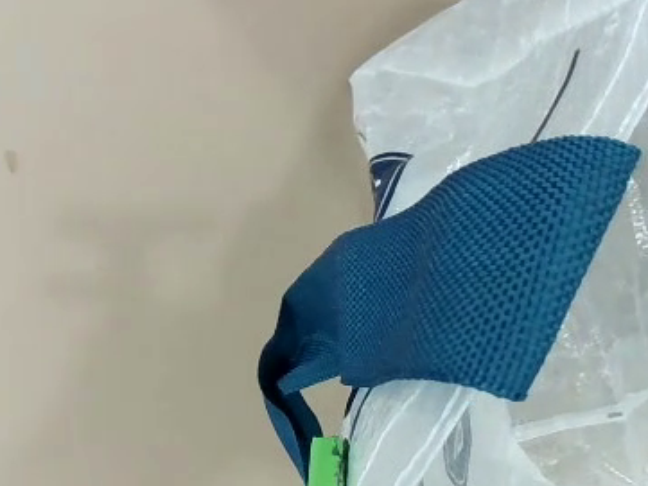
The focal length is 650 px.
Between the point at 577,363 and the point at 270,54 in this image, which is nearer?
the point at 577,363

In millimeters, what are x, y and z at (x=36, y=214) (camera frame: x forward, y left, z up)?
(344, 162, 18)

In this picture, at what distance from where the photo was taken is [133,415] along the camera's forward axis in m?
0.348

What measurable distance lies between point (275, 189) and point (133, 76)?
0.104 m

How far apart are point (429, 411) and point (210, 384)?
0.884 feet

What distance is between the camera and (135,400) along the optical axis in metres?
0.348

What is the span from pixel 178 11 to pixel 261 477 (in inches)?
10.68

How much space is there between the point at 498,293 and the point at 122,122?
30.2 centimetres

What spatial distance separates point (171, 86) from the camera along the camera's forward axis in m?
0.353

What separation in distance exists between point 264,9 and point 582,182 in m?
0.308

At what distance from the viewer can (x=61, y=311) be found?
34.5 centimetres

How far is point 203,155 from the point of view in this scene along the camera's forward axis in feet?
1.161

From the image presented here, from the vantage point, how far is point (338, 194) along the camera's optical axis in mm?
361

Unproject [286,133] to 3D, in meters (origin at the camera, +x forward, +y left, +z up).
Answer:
(0.359, 0.021, 0.061)

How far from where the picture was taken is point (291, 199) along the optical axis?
358mm

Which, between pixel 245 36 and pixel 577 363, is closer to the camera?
pixel 577 363

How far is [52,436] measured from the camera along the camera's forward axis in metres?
0.343

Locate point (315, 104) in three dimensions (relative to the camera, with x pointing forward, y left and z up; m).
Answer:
(0.361, 0.005, 0.078)

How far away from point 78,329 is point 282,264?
0.121 m

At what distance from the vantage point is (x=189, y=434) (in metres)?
0.351
